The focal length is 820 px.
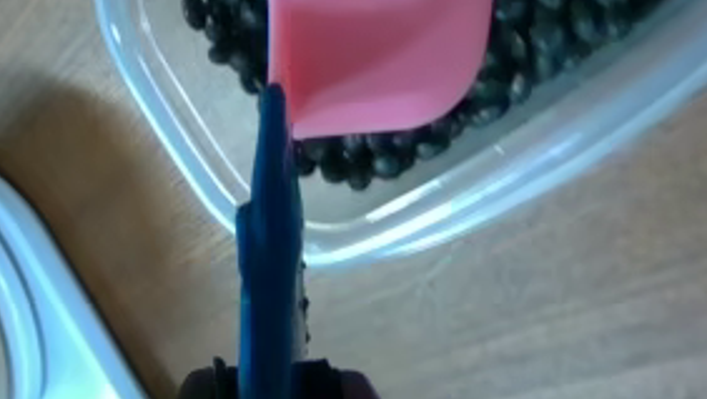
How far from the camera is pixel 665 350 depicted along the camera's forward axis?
24.6 centimetres

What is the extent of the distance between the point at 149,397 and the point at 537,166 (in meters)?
0.278

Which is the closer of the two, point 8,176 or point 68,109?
point 68,109

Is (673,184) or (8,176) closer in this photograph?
(673,184)

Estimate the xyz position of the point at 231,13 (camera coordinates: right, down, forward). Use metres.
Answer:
(-0.035, -0.053, 0.225)

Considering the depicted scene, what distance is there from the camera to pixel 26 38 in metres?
0.351

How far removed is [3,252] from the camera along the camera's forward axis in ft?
1.191

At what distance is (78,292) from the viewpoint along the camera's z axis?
37.4cm

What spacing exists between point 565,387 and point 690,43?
150 millimetres

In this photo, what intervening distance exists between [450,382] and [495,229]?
6.3cm

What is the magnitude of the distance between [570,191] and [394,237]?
75 mm

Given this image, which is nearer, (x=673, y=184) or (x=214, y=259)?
(x=673, y=184)

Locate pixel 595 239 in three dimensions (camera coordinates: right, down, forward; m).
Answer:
(0.069, 0.011, 0.245)

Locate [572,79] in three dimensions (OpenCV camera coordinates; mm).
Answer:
(50, -28, 191)

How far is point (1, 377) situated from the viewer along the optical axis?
1.185ft

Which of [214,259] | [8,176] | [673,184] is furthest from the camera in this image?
[8,176]

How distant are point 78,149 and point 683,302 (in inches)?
9.83

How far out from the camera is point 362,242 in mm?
194

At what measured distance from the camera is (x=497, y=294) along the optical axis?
268 millimetres

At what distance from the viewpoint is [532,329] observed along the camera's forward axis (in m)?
0.266

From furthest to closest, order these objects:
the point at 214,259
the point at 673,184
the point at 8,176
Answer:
the point at 8,176 > the point at 214,259 > the point at 673,184

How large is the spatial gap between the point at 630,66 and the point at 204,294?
23.1cm

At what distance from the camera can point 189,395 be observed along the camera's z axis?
0.278ft
